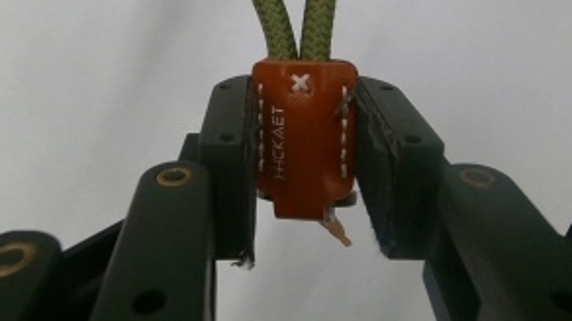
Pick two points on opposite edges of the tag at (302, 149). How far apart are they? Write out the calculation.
Physical span: about 3.9 cm
Endpoints: (301, 217), (304, 61)
Span in the image = sqrt((304 - 301)^2 + (217 - 61)^2) = 156 px
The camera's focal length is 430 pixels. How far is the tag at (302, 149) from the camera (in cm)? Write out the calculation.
Depth = focal length * physical span / span in the image = 430 * 3.9 / 156 = 10.8 cm
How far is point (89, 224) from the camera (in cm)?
23.2
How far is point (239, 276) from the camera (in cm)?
23.2
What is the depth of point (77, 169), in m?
0.23
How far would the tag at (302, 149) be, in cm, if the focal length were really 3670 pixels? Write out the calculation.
Depth = focal length * physical span / span in the image = 3670 * 3.9 / 156 = 91.8 cm
